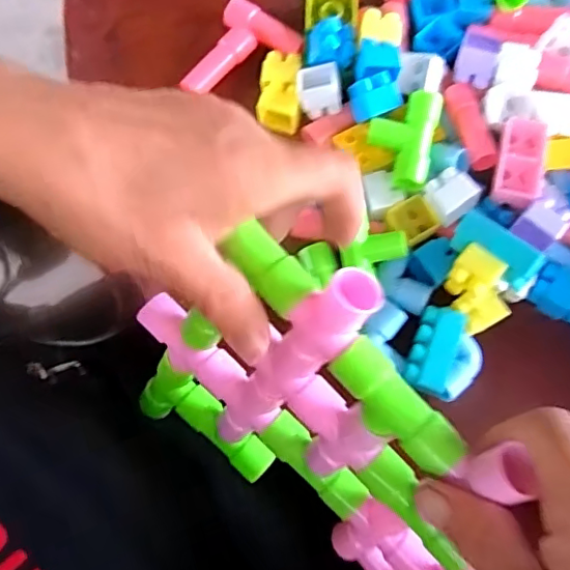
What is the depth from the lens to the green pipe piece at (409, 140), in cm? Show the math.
Edge pixels: (424, 89), (402, 190)
Actual span across the view ≈ 6.1 cm
Span in the image = √((424 − 402)² + (190 − 89)²) = 103 px
Focal length ≈ 590 px
Distance = focal length × actual span / span in the image = 590 × 6.1 / 103 = 34.9 cm
